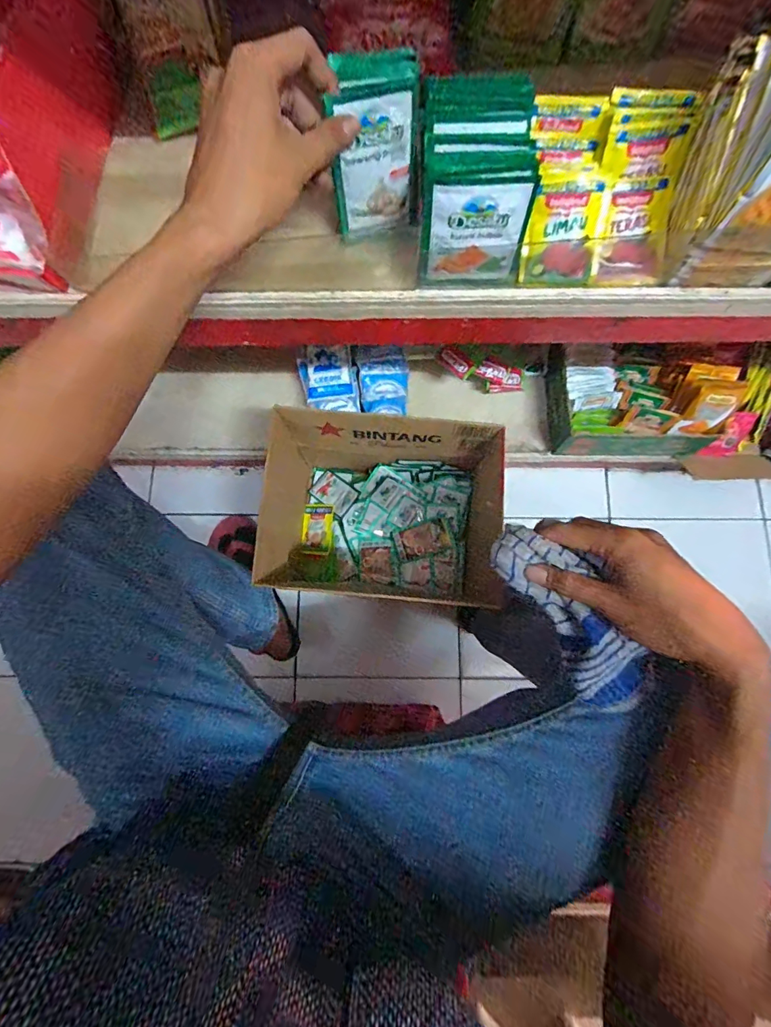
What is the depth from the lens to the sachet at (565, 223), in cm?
36.0
